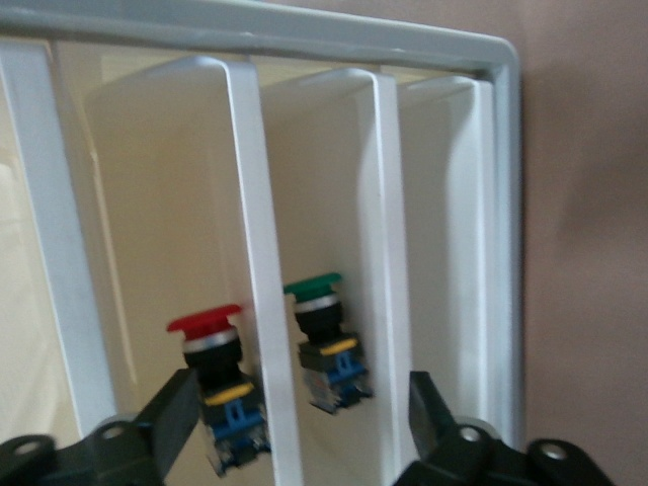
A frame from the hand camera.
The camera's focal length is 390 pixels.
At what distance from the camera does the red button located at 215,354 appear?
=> 195 mm
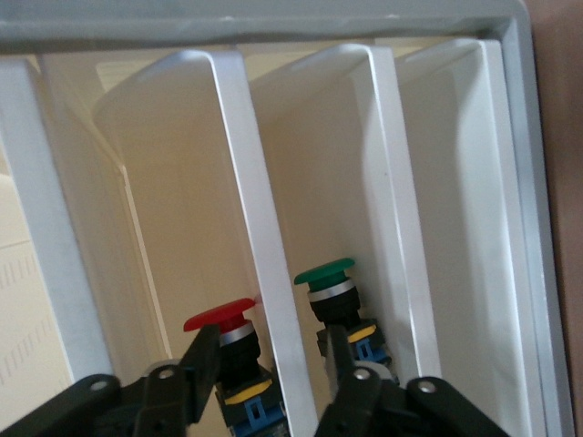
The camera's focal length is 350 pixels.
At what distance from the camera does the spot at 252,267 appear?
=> 137 mm
